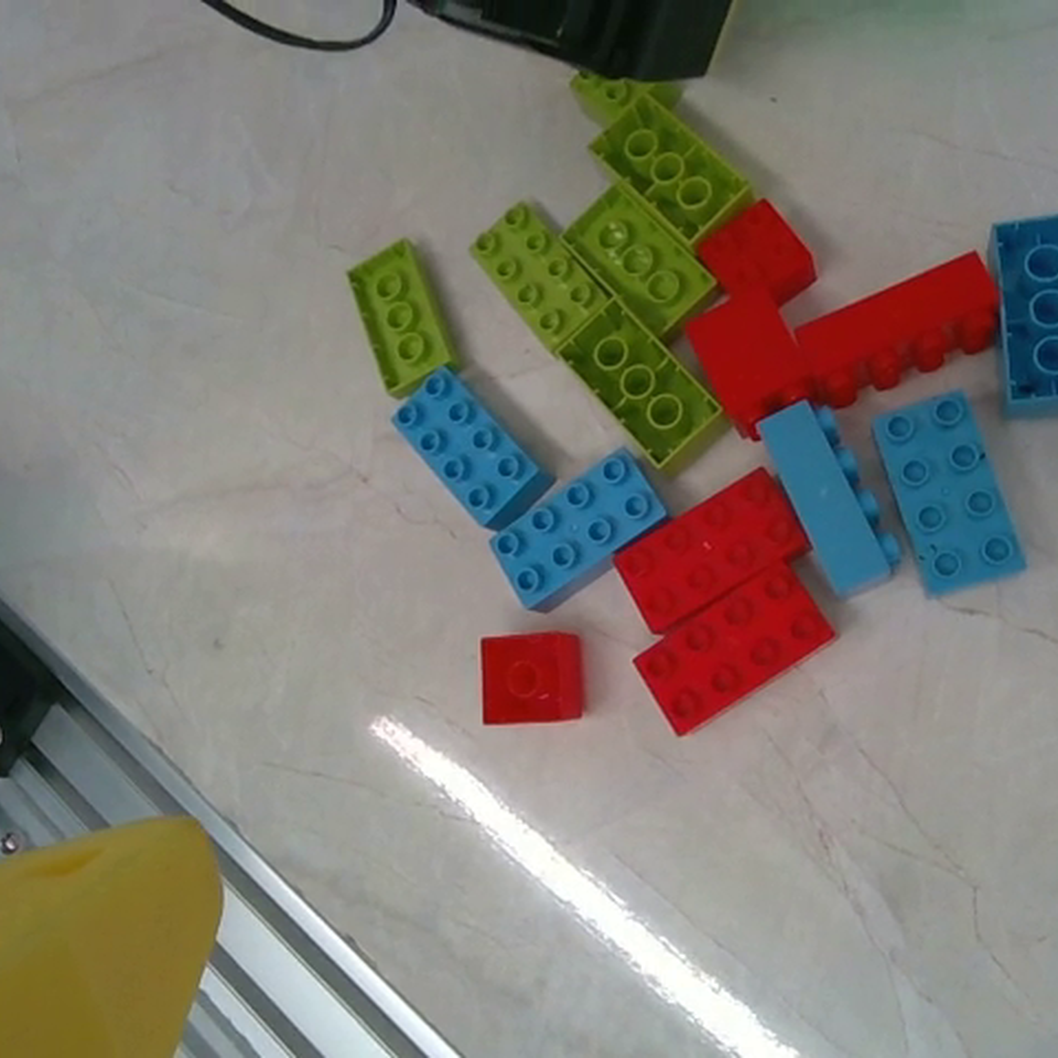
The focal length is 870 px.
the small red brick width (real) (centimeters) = 3.7
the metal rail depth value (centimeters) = 34.6
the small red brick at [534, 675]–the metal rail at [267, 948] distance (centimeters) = 16.4
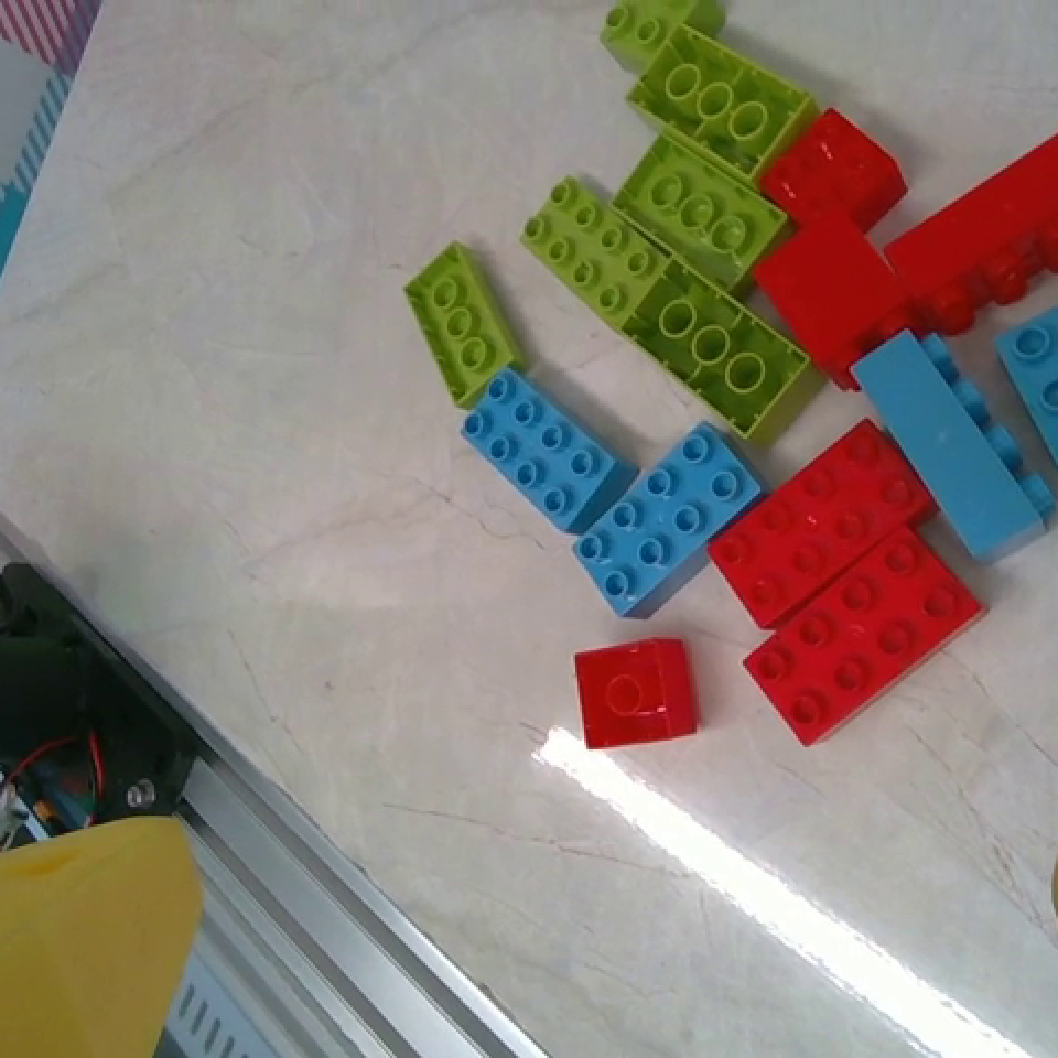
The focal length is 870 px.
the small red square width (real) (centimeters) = 3.7
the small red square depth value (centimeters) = 27.7
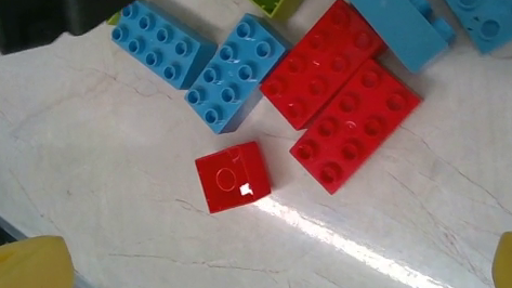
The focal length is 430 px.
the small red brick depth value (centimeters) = 23.2
